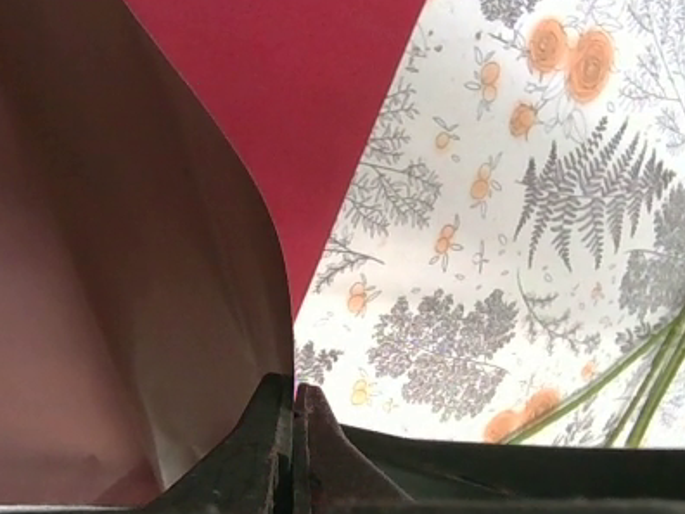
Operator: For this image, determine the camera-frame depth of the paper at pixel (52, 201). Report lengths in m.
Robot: 0.243
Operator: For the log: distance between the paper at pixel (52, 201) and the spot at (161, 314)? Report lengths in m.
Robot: 0.059
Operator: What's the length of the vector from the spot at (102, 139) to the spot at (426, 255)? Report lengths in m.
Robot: 0.193
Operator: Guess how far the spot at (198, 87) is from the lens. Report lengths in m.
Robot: 0.269
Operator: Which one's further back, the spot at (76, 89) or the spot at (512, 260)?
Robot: spot at (512, 260)
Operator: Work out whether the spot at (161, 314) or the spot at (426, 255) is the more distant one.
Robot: spot at (426, 255)
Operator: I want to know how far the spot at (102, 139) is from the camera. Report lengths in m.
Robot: 0.241
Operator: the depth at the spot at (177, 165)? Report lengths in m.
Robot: 0.246
